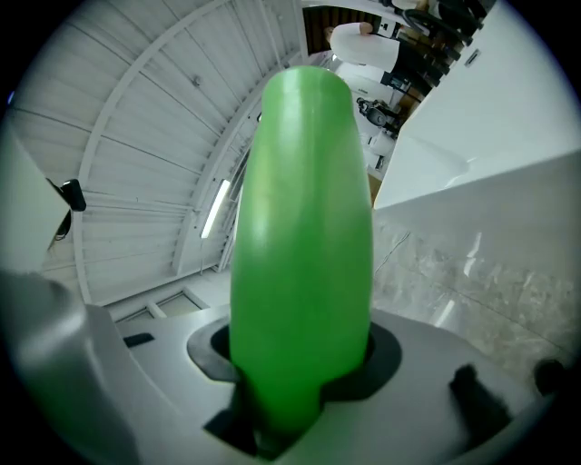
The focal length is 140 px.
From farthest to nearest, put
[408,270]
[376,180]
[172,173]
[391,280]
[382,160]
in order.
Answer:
[382,160]
[376,180]
[172,173]
[391,280]
[408,270]

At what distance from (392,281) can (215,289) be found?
3.317m

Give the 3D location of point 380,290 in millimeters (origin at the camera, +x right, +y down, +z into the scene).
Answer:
(842, 569, 1134)

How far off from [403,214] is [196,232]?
3.258 meters

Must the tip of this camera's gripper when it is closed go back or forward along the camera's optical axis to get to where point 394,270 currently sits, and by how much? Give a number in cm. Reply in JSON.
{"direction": "forward", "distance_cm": 98.0}

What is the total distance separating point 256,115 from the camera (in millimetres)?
2388

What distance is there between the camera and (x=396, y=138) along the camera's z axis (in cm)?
230.8

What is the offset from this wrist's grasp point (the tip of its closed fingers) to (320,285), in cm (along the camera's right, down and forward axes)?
(1.8, -3.1, -5.3)

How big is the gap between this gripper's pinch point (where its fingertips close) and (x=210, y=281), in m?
3.649

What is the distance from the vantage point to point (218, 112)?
1.612 metres

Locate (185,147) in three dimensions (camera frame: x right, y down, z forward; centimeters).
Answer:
(-156.7, -121.8, 150.1)

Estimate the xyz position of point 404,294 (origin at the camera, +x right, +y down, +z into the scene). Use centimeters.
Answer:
(84.3, 48.3, 82.0)

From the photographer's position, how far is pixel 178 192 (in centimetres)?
176.9

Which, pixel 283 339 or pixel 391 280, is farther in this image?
pixel 391 280

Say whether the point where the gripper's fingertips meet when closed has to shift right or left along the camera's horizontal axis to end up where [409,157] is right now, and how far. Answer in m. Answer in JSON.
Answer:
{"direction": "right", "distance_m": 0.790}

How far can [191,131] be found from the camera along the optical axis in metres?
1.426

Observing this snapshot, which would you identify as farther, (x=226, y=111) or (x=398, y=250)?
(x=226, y=111)

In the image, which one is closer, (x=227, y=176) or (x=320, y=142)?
(x=320, y=142)

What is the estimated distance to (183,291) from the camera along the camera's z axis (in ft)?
7.597

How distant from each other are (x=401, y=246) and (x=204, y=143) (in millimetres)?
3011

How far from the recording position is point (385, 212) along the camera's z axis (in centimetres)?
69.5

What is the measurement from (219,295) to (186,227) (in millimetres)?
1618

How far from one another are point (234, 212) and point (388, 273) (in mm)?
3340

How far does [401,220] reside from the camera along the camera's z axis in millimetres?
660

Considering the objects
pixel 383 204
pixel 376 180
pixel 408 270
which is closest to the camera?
pixel 383 204

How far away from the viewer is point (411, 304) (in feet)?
2.305

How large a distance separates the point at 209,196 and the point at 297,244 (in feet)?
9.960
